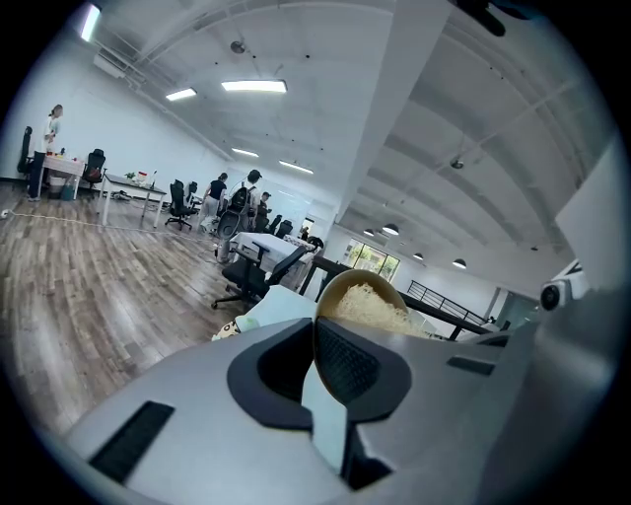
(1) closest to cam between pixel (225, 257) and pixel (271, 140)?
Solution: Pixel (225, 257) is nearer.
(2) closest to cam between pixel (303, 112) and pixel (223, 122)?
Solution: Pixel (303, 112) is nearer.
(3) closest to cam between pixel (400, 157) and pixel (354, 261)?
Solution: Pixel (400, 157) is nearer.
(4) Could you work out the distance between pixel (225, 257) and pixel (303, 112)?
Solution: About 352cm.
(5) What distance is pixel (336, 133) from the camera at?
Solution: 310cm, roughly.
